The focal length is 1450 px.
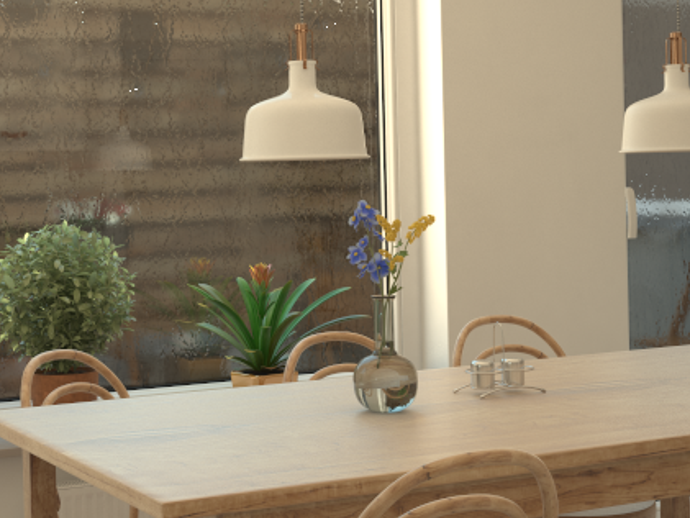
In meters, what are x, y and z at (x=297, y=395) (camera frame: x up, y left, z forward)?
(-0.27, 0.10, 2.90)

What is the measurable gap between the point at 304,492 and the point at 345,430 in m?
0.44

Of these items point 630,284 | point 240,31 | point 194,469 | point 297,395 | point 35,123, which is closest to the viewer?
point 194,469

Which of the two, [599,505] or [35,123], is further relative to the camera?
[35,123]

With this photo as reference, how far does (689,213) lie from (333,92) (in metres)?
1.38

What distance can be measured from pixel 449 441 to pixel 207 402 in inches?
24.1

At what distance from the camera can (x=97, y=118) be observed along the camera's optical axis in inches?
155

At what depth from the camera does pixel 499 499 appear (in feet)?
6.66

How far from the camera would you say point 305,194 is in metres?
4.28

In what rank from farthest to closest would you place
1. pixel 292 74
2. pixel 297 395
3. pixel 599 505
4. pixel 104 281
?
pixel 104 281
pixel 297 395
pixel 292 74
pixel 599 505

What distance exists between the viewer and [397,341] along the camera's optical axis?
14.5 feet

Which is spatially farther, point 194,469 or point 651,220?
point 651,220

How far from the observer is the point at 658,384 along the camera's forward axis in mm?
2994

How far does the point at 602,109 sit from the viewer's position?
4604mm

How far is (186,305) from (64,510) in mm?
724

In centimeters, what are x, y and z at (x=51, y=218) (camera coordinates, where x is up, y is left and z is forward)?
(11, 79, 389)

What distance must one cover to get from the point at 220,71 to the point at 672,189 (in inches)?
65.3

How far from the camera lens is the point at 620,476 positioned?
7.87 feet

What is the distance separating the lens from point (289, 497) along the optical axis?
81.4 inches

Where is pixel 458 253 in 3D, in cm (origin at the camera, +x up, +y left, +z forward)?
(2, -33, 435)

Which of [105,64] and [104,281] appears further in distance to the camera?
[105,64]

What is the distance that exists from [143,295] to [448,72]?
1.12m

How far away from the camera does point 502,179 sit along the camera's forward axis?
14.5 feet
